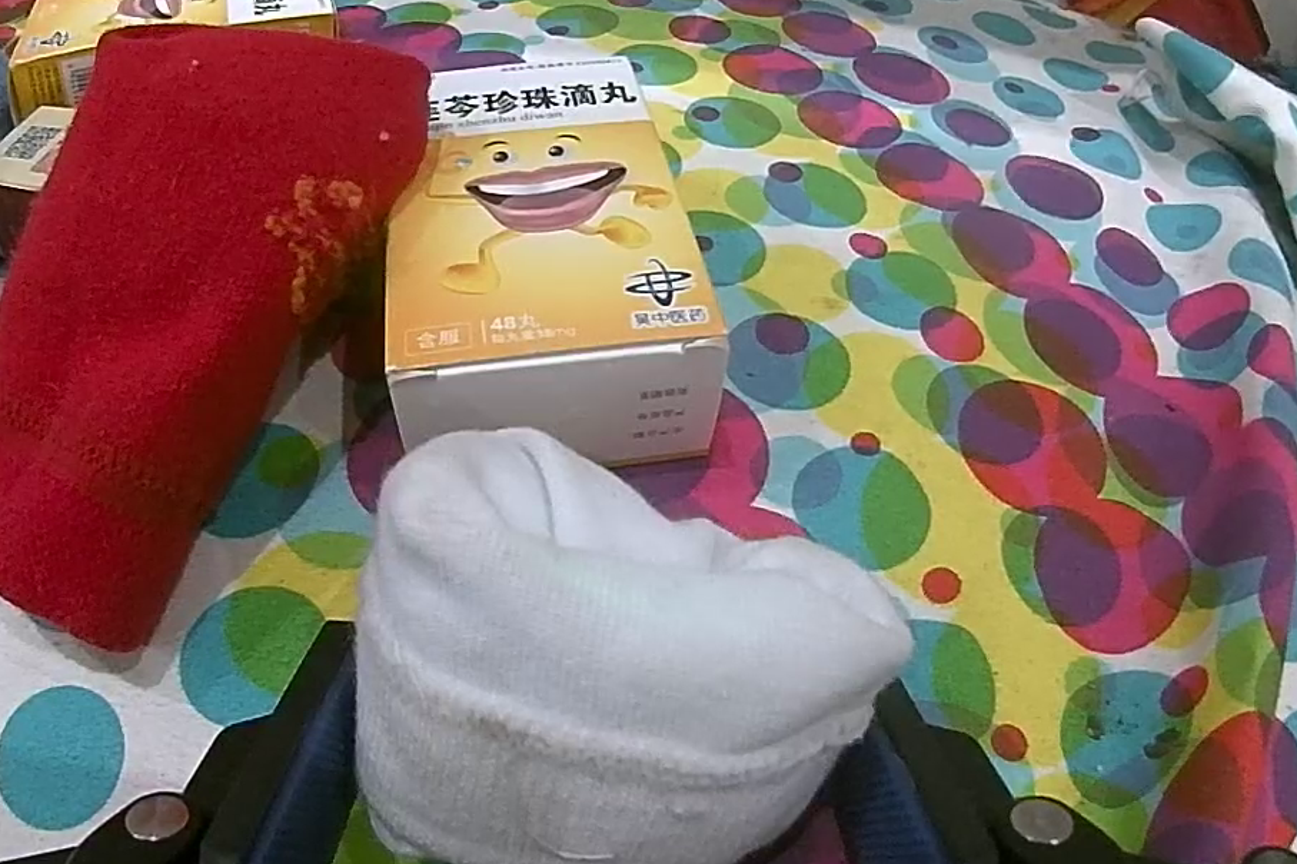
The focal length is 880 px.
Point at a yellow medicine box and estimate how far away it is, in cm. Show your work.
Location: (549, 253)
Opposite edges: (385, 262), (702, 262)
Apparent size = 702 - 385 = 317 px
Physical size ≈ 5.0 cm
Distance from the camera = focal length × physical size / apparent size = 880 × 5.0 / 317 = 13.9 cm
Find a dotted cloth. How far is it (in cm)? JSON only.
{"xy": [1033, 336], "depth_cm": 16.9}
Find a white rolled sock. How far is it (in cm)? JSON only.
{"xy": [604, 600], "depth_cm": 7.7}
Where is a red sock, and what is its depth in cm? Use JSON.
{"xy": [186, 295], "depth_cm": 11.6}
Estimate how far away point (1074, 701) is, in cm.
11.8
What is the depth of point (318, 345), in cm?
16.3
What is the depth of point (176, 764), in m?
0.112
